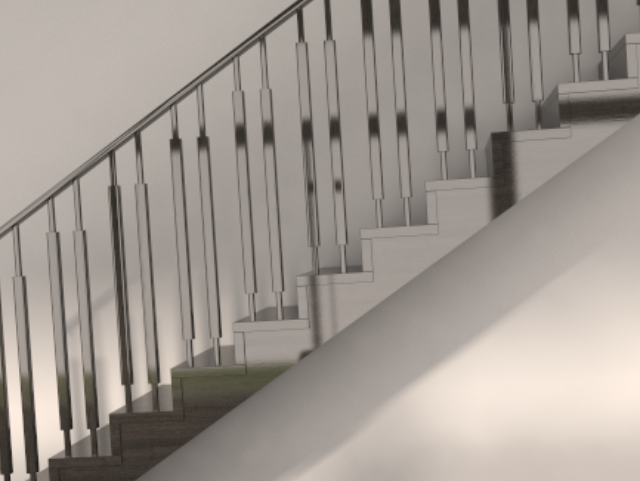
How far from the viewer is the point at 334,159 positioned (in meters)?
5.36

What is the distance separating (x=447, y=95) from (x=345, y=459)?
183cm

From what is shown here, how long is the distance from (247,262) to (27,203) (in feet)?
5.33

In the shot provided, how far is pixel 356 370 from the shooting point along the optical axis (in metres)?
6.36

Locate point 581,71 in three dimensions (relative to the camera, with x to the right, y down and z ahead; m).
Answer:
(1.24, -0.80, 6.23)

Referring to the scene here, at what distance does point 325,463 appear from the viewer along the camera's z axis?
6.38m

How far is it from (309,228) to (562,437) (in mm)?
1792

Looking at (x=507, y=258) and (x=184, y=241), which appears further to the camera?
(x=507, y=258)

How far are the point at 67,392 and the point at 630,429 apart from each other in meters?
2.66

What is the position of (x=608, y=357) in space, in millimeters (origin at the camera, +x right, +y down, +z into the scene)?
(1374, 557, 6232)

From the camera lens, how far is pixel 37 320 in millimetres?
6518

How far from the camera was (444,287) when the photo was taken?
20.7ft

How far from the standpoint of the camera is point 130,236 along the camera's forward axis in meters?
6.46

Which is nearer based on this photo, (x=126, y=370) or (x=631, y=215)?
(x=126, y=370)

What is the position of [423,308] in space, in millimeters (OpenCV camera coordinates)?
(500, 329, 6320)

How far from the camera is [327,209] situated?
20.9 ft

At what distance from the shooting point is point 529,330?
247 inches

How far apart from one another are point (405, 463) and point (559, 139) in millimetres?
1911

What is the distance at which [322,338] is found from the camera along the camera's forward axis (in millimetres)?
5376

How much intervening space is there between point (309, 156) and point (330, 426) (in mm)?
1607
